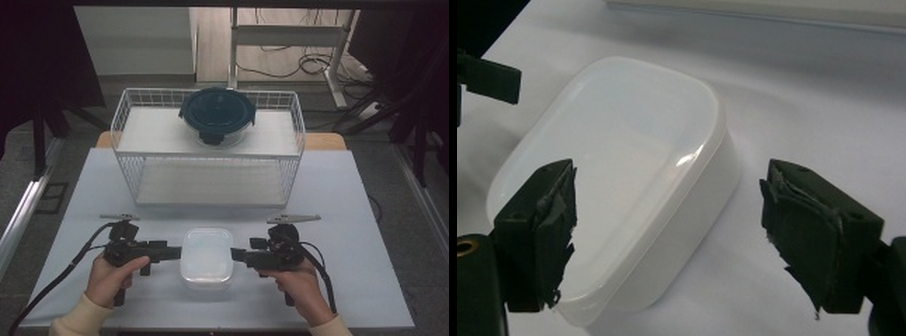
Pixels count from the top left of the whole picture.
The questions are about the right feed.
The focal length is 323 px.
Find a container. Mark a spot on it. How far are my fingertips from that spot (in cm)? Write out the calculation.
Where the fingertips would meet: at (668, 182), depth ≈ 11.2 cm
Container: at (626, 170), depth ≈ 14.9 cm
Forward = object depth - fingertip depth = 14.9 - 11.2 = 3.7 cm
Right of the fingertips ≈ -1.6 cm
Down from the fingertips ≈ -0.3 cm
Total distance = sqrt(forward^2 + right^2 + down^2) = sqrt(3.7^2 + (-1.6)^2 + (-0.3)^2) = 4.0 cm
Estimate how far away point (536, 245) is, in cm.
6.8
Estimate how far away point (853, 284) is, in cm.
6.9
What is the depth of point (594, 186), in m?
0.155
